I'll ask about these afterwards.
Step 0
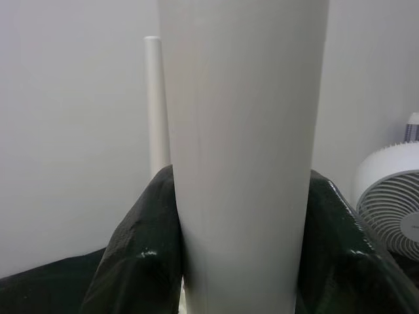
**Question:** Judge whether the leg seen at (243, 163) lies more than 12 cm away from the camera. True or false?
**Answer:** false

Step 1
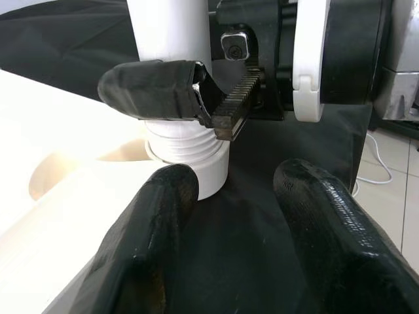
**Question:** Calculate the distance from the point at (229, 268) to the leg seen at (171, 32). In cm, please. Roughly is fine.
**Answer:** 12 cm

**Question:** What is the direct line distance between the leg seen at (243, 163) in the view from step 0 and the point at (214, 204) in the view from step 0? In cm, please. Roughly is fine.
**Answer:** 1 cm

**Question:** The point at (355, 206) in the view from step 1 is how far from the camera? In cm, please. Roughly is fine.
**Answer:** 6 cm

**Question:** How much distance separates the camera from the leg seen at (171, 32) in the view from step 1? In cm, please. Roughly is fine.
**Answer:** 12 cm

